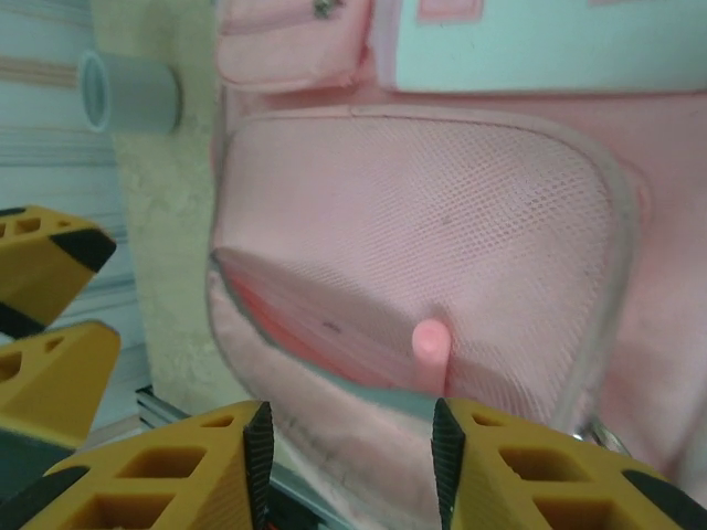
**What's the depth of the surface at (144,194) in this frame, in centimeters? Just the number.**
54.8

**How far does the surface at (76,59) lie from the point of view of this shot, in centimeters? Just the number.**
58.9

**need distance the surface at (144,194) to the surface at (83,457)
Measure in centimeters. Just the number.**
54.5

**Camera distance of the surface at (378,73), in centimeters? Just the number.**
17.6

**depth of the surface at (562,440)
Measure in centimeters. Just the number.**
7.2

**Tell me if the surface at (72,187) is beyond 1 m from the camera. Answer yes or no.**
no

